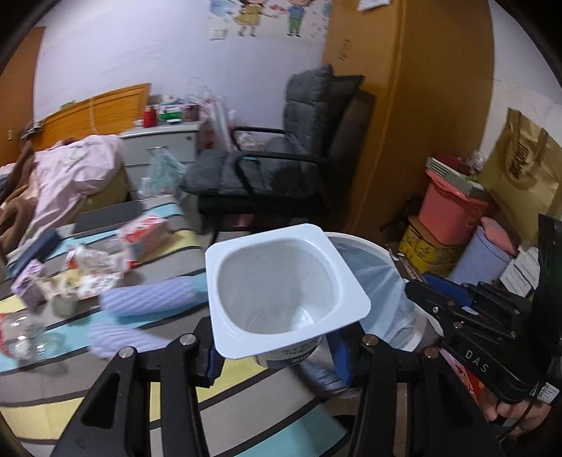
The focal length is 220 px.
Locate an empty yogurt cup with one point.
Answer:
(281, 292)

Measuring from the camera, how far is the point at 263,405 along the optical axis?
148mm

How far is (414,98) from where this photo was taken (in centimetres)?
44.6

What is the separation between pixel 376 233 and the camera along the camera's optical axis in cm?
76.4

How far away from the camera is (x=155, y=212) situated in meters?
0.353

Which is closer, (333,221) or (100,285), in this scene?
(100,285)

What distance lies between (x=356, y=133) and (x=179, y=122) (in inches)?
29.62

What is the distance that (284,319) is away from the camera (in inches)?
4.49

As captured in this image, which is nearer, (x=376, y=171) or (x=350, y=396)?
(x=350, y=396)

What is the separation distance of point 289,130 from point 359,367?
2.675 feet

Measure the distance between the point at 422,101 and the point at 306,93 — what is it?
0.370 metres

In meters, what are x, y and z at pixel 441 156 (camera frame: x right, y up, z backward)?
(0.557, 0.290, -0.539)

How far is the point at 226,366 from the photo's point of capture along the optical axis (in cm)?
17.4

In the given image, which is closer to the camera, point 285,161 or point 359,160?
point 285,161

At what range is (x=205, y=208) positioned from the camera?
617 millimetres

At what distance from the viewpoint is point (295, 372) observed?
0.184 metres

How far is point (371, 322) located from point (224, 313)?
343mm

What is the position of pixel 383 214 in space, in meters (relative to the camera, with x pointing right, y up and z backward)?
(0.378, 0.100, -0.711)
